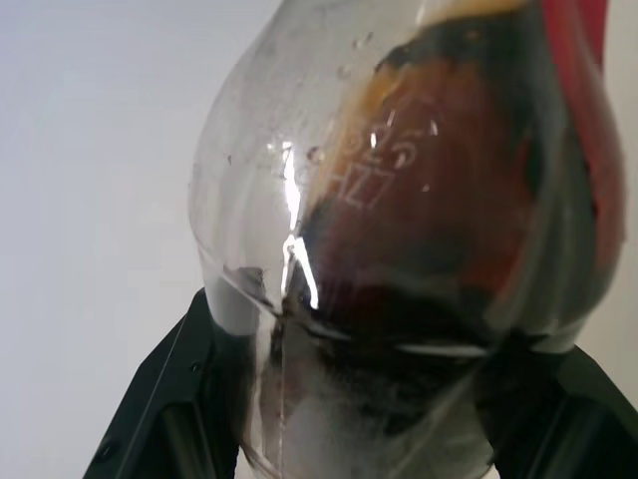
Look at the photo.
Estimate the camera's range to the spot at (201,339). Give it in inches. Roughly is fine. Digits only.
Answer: 3
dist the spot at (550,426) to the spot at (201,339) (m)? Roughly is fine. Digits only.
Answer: 0.06
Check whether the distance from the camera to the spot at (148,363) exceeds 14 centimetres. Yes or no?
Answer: No.
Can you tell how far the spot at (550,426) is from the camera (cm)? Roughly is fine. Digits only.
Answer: 7
